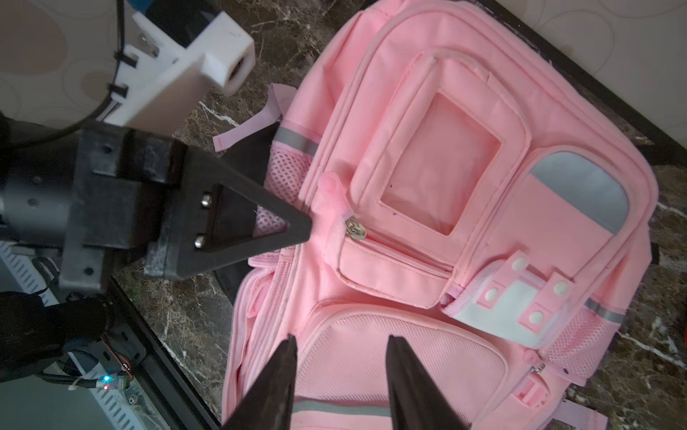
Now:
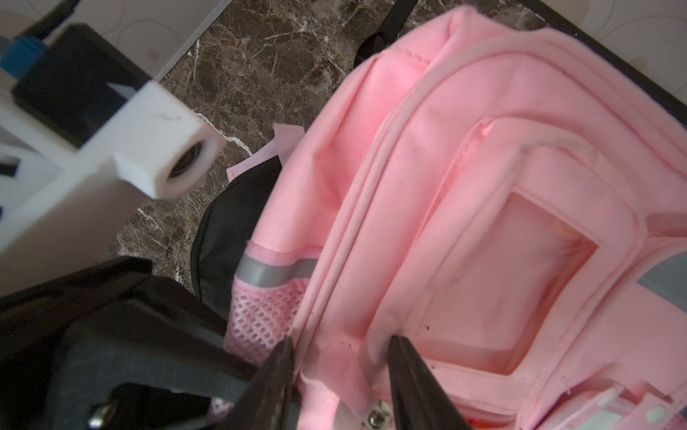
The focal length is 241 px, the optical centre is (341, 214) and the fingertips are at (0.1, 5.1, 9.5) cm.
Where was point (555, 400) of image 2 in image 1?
[482, 263]
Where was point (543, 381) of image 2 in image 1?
[473, 246]
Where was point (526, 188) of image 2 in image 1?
[446, 91]
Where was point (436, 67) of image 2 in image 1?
[395, 17]
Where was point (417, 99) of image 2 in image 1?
[383, 34]
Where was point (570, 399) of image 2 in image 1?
[492, 261]
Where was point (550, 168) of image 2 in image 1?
[459, 79]
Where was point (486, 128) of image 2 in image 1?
[424, 55]
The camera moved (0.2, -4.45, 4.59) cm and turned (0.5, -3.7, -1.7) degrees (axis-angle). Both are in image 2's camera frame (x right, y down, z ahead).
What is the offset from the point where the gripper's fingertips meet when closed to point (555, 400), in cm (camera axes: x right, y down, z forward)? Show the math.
Match in image 1: (482, 263)
Lens distortion: small
Without the rotation = (482, 263) rotated by (-0.5, 3.7, 1.7) degrees = (502, 272)
Parallax in y = 272 - 400 = -128 px
Pixels from centre = 272 - 214 = 58 px
Depth = (focal length * move down - pixels from centre * move ahead) / parallax = (241 * (-4.45) - 58 * 4.59) / (-128) = (-1072.45 - 266.22) / (-128) = -1338.67 / (-128) = 10.5 cm
Right of the camera ≈ 9.3 cm
Down from the camera ≈ 7.6 cm
From the fingertips = (right, down, depth) - fingertips = (9.3, 7.6, 10.5) - (0.1, 5.1, 9.5) = (9.2, 2.5, 1.0) cm
Between the fingers? no
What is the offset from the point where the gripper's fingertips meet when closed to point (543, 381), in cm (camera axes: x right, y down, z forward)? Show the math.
Match in image 1: (473, 246)
Lens distortion: small
Without the rotation = (473, 246) rotated by (-0.5, 3.7, 1.7) degrees = (493, 254)
Parallax in y = 254 - 381 = -127 px
Pixels from centre = 254 - 214 = 40 px
Depth = (focal length * move down - pixels from centre * move ahead) / parallax = (241 * (-4.45) - 40 * 4.59) / (-127) = (-1072.45 - 183.6) / (-127) = -1256.05 / (-127) = 9.9 cm
Right of the camera ≈ 8.4 cm
Down from the camera ≈ 6.4 cm
From the fingertips = (right, down, depth) - fingertips = (8.4, 6.4, 9.9) - (0.1, 5.1, 9.5) = (8.3, 1.3, 0.4) cm
Between the fingers? no
